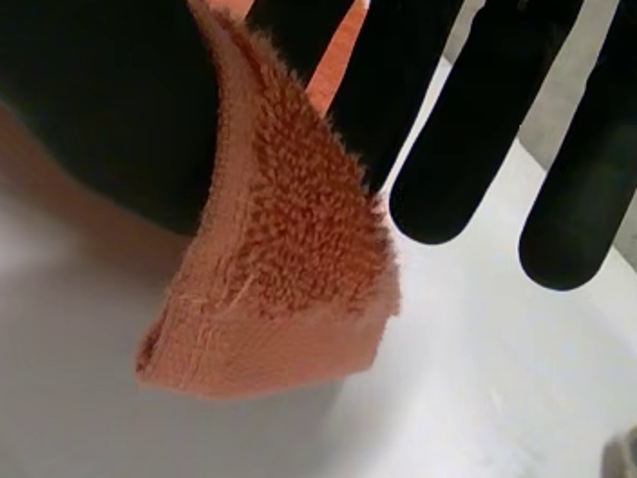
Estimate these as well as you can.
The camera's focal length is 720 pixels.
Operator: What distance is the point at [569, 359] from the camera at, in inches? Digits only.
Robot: 14.1
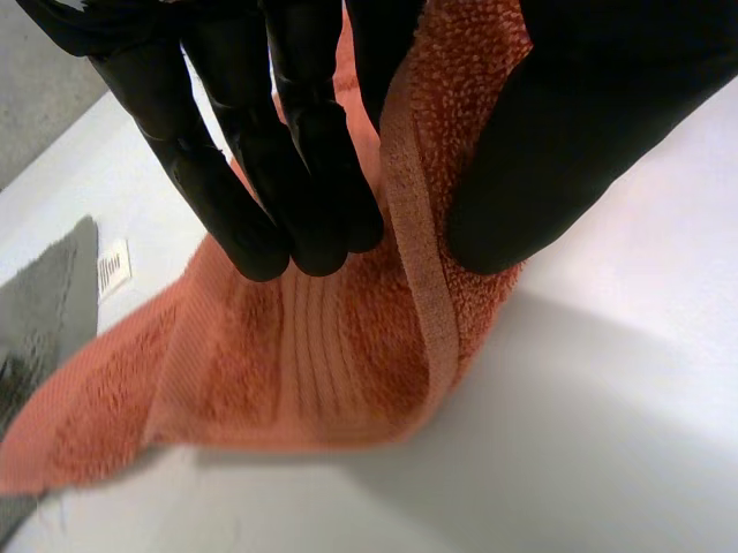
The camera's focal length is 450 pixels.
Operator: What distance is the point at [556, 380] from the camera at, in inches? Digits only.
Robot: 4.9
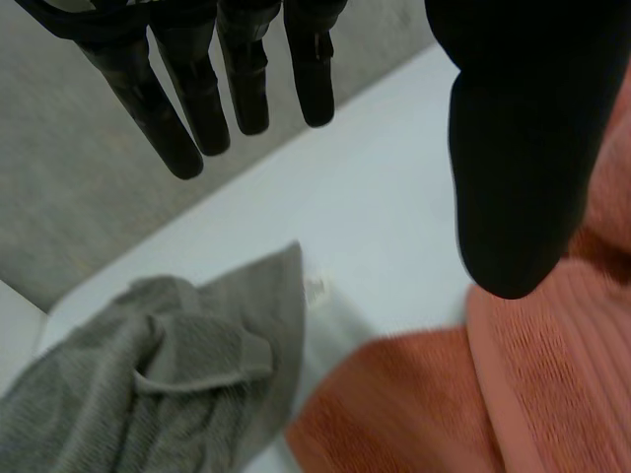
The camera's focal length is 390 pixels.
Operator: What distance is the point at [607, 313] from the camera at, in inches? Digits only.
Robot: 8.1
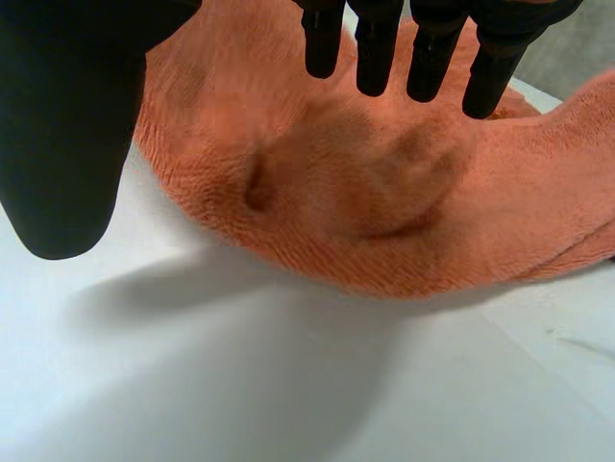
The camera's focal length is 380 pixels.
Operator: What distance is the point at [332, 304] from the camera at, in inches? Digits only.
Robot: 6.5
